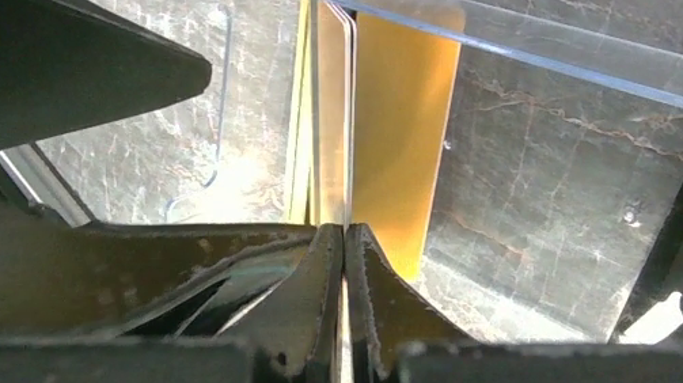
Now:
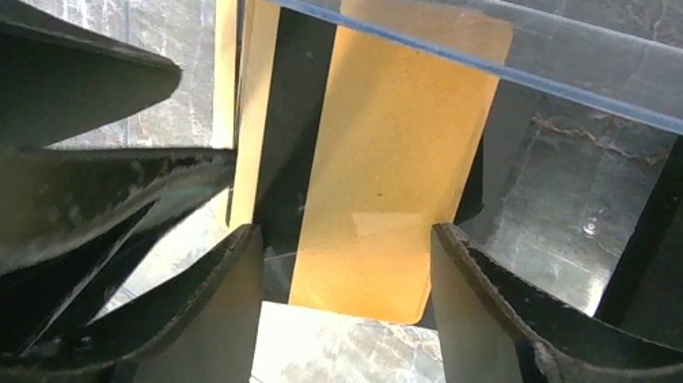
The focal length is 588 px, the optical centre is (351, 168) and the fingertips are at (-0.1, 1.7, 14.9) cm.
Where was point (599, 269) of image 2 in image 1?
[636, 253]
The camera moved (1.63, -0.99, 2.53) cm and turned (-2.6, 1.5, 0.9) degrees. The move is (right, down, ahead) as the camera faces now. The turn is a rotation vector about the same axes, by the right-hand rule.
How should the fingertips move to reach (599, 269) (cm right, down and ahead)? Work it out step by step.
Same point in image 1: (636, 253)
Lens distortion: small
With the camera's turn undone = (636, 253) rotated by (2.6, -1.5, -0.9) degrees = (617, 221)
Disparity in y = 221 − 269 = -48 px
Pixels from centre = 221 − 168 = 53 px
Depth = (focal length × move down − pixels from centre × move ahead) ÷ disparity = (588 × (-0.99) − 53 × 2.53) ÷ (-48) = (-582.12 − 134.09) ÷ (-48) = -716.21 ÷ (-48) = 14.9 cm
Right of the camera = (x − centre x) × depth ÷ focal length = (599 − 351) × 14.9 ÷ 588 = 6.3 cm
Down from the camera = (y − centre y) × depth ÷ focal length = (269 − 168) × 14.9 ÷ 588 = 2.6 cm
From the fingertips = (right, down, depth) − fingertips = (6.3, 2.6, 14.9) − (-0.1, 1.7, 14.9) = (6.4, 0.9, 0.0) cm
Would closing now pinch that exact spot? no
